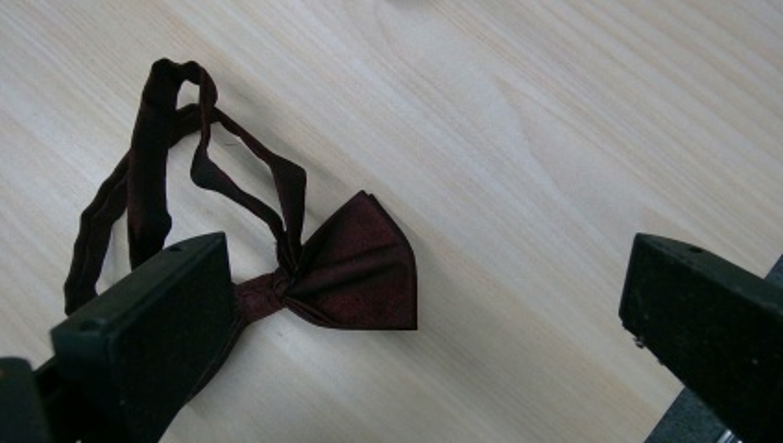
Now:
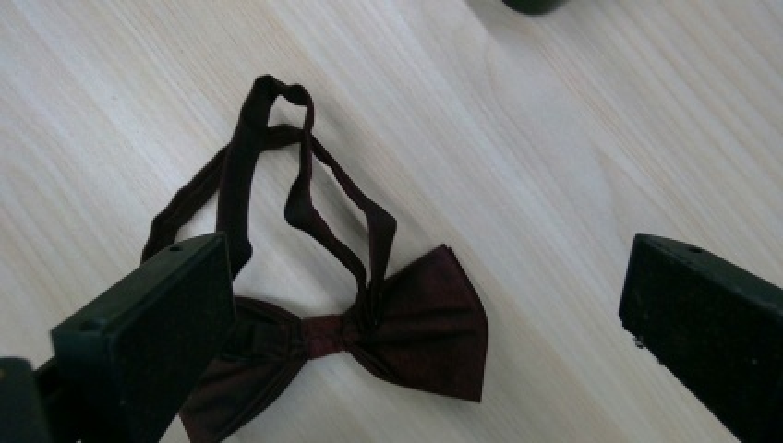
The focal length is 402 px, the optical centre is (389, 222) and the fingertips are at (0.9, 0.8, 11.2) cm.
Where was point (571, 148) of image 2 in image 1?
[472, 83]
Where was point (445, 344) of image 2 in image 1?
[375, 281]
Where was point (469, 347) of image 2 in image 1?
[399, 280]
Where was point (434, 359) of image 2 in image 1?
[367, 297]
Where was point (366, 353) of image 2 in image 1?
[299, 302]
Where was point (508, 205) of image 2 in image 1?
[422, 146]
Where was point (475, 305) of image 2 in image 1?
[400, 241]
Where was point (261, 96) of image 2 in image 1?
[162, 80]
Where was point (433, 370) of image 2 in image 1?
[366, 307]
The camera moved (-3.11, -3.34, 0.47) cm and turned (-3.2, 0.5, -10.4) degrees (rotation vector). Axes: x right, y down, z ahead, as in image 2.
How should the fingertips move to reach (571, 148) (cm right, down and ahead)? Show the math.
In image 1: (472, 83)
Lens distortion: small
With the camera's turn undone = (472, 83) rotated by (3.2, -0.5, 10.4) degrees = (496, 75)
Parallax in x = 496 − 571 = -75 px
Pixels from centre = 496 − 389 = 107 px
Depth = (focal length × move right − pixels from centre × move ahead) ÷ parallax = (402 × (-3.11) − 107 × 0.47) ÷ (-75) = (-1250.22 − 50.29) ÷ (-75) = -1300.51 ÷ (-75) = 17.3 cm
Right of the camera = (x − centre x) × depth ÷ focal length = (571 − 389) × 17.3 ÷ 402 = 7.8 cm
Down from the camera = (y − centre y) × depth ÷ focal length = (148 − 222) × 17.3 ÷ 402 = -3.2 cm
Offset = (right, down, depth) − fingertips = (7.8, -3.2, 17.3) − (0.9, 0.8, 11.2) = (6.9, -4.0, 6.1) cm
Between the fingers? no
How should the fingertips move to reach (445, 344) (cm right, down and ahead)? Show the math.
In image 1: (375, 281)
Lens distortion: small
With the camera's turn undone = (375, 281) rotated by (3.2, -0.5, 10.4) degrees = (363, 255)
Parallax in y = 255 − 344 = -89 px
Pixels from centre = 255 − 222 = 33 px
Depth = (focal length × move down − pixels from centre × move ahead) ÷ parallax = (402 × (-3.34) − 33 × 0.47) ÷ (-89) = (-1342.68 − 15.51) ÷ (-89) = -1358.19 ÷ (-89) = 15.3 cm
Right of the camera = (x − centre x) × depth ÷ focal length = (445 − 389) × 15.3 ÷ 402 = 2.1 cm
Down from the camera = (y − centre y) × depth ÷ focal length = (344 − 222) × 15.3 ÷ 402 = 4.6 cm
Offset = (right, down, depth) − fingertips = (2.1, 4.6, 15.3) − (0.9, 0.8, 11.2) = (1.2, 3.8, 4.1) cm
Between the fingers? no
